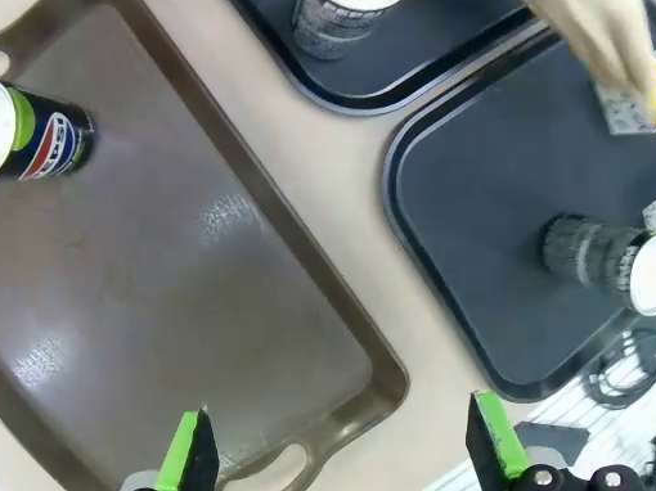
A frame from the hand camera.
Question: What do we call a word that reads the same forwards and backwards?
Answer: It is called a palindrome.

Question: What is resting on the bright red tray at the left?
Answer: That tray is brown; a Pepsi can is on it.

Question: Estimate how far from the lens the point @ (7, 138) is. (Unit: inches) Round it. Format: JSON
Answer: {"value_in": 7}

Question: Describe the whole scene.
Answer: A large brown tray and two dark trays rest on a pale surface, with a dark can-like item on each. Two gripper fingers with bright green pads show at the bottom edge, and a pale, blurry arm or hand reaches in at the top right. Some dark cable lies near the right edge.

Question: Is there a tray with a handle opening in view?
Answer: Yes, the brown one.

